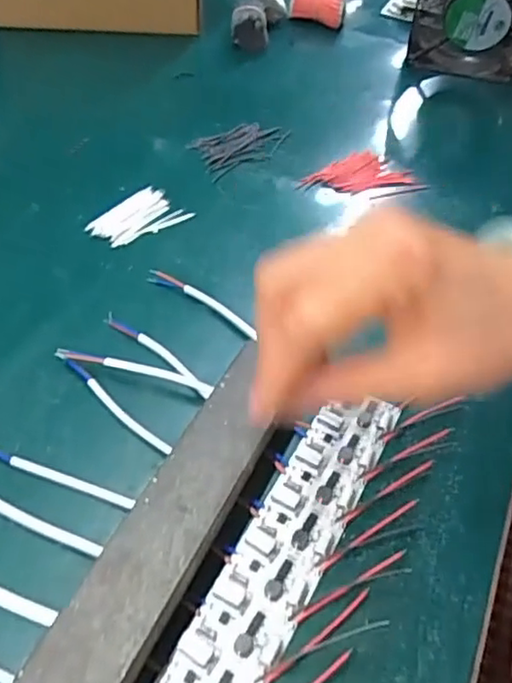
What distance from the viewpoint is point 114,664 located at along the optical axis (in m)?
0.239

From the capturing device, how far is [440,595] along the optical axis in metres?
0.282

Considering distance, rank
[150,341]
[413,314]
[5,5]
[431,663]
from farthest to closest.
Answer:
1. [5,5]
2. [150,341]
3. [431,663]
4. [413,314]

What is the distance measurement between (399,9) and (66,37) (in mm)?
385

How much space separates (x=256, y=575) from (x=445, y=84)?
515 mm

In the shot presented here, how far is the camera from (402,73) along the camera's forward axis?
1.956 feet

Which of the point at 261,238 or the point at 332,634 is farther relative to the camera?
the point at 261,238

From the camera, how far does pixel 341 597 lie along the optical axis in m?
0.278

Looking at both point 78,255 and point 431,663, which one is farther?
point 78,255

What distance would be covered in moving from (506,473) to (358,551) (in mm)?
87

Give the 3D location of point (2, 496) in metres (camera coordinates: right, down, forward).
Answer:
(-0.116, 0.070, 0.301)

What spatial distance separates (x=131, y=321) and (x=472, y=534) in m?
0.215

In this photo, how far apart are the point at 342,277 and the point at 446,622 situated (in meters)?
0.159

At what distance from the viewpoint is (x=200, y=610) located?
0.275 metres

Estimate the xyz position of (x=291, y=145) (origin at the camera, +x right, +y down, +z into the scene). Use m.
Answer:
(0.030, -0.167, 0.508)

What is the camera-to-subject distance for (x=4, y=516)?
29.6cm

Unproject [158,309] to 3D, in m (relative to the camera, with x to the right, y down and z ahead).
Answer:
(-0.060, -0.021, 0.384)

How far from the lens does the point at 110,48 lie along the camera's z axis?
2.053ft

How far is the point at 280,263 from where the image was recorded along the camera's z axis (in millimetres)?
234

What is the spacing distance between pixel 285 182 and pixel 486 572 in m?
0.303

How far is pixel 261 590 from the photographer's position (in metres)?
0.281

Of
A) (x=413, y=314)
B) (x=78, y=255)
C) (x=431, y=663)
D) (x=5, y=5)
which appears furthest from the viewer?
(x=5, y=5)
